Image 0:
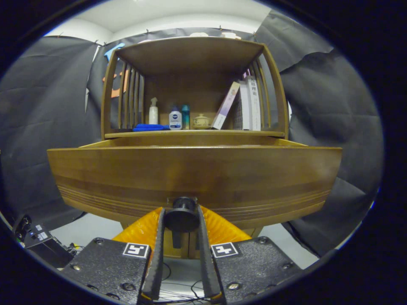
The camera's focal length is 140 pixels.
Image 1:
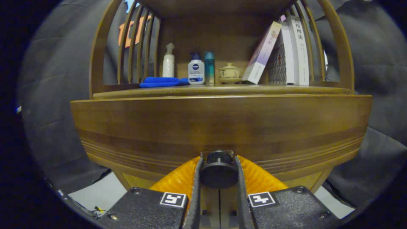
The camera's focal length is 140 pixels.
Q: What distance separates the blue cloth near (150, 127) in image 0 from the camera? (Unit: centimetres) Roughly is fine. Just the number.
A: 53
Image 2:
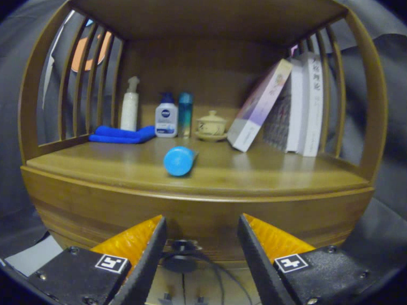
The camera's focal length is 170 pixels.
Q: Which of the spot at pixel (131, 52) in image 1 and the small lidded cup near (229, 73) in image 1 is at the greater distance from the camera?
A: small lidded cup near (229, 73) in image 1
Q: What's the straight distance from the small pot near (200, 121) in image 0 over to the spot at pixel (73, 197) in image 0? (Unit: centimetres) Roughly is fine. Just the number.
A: 56
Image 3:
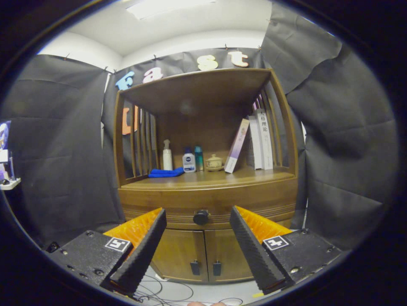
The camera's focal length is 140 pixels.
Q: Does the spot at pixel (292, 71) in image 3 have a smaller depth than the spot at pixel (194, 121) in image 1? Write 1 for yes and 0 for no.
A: 0
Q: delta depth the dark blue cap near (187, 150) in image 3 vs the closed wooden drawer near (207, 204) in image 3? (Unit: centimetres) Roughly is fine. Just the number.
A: 33
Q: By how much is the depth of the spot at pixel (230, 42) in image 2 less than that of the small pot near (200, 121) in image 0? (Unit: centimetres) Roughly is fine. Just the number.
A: 17
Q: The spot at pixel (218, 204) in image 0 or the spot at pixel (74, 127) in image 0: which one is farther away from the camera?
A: spot at pixel (74, 127) in image 0
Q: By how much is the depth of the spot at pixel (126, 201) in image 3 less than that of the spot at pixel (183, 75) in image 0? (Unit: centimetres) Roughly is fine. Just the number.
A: 26
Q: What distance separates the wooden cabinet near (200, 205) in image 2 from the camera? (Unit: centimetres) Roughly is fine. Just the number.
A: 16
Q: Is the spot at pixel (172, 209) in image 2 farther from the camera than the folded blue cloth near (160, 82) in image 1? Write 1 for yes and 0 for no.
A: 0
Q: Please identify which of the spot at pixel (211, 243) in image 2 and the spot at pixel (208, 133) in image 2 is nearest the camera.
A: spot at pixel (211, 243) in image 2
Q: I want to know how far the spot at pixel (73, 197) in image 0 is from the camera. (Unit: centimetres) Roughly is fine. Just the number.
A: 13
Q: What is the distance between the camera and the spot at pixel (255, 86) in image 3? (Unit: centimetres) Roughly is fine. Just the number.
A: 47
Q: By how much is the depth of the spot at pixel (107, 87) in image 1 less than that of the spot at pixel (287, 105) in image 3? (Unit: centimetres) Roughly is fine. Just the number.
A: 6
